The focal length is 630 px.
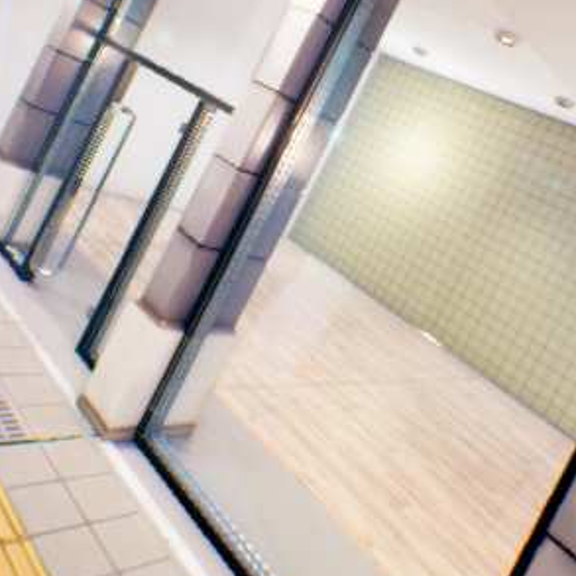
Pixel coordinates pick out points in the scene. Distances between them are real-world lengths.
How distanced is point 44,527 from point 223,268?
169cm

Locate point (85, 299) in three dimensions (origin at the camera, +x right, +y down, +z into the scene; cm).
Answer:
(-188, 5, 635)

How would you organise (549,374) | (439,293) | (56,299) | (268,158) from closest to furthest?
(268,158) → (56,299) → (549,374) → (439,293)

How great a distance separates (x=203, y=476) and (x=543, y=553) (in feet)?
8.33

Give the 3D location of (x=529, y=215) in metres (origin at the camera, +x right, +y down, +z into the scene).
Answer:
(4.10, -1.23, 10.22)

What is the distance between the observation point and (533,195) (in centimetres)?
1018

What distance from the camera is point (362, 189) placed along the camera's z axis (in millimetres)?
12459

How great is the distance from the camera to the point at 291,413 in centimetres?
618

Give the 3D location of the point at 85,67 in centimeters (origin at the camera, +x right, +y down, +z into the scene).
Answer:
(-194, -214, 600)

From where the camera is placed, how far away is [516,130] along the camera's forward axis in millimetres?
10447

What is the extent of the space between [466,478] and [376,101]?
8131 millimetres

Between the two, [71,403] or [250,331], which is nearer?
[71,403]

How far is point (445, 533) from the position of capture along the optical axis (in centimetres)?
549

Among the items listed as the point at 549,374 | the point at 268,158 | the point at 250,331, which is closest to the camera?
the point at 268,158

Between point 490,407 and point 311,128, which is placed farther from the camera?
point 490,407

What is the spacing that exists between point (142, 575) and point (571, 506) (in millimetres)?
2221

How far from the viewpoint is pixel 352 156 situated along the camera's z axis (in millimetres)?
12698

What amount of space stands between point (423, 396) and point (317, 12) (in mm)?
5663

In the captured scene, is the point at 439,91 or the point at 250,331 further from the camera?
the point at 439,91

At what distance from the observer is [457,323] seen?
1095cm

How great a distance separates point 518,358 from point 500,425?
6.40ft

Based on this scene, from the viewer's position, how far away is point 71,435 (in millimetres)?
4472

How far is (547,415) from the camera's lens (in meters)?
9.89
